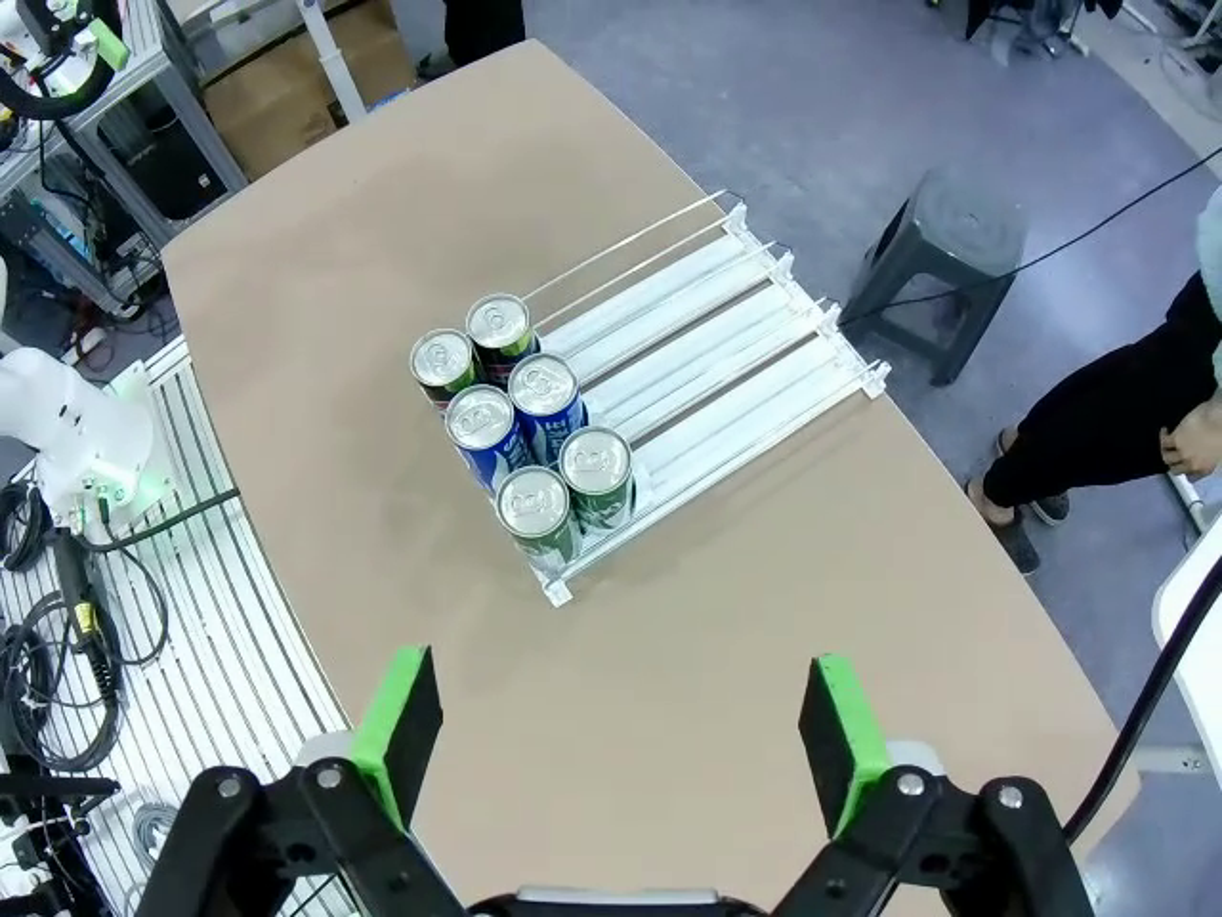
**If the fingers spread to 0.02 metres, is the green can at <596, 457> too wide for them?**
Yes

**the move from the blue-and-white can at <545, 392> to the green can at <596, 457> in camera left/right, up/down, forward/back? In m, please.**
Right 0.038 metres, down 0.048 metres, back 0.014 metres

